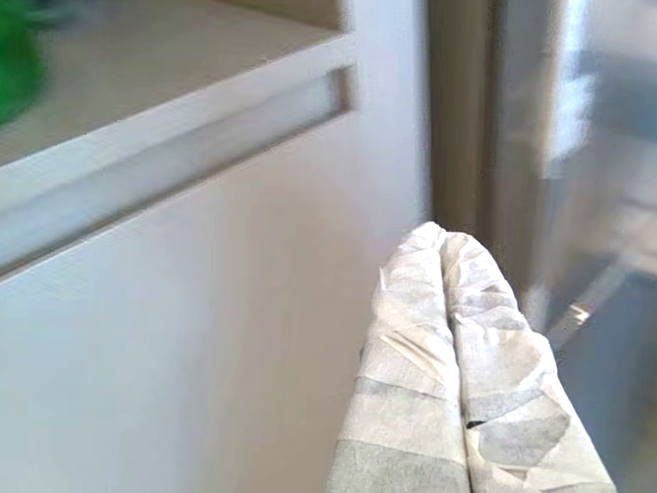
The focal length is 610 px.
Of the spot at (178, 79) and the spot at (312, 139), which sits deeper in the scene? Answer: the spot at (312, 139)
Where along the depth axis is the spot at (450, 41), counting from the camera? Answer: 44.5 cm
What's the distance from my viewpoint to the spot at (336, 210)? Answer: 42.0 cm
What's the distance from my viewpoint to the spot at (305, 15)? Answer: 38.9 cm
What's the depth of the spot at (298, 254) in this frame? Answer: 41.2 cm
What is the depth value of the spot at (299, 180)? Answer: 38.5 cm
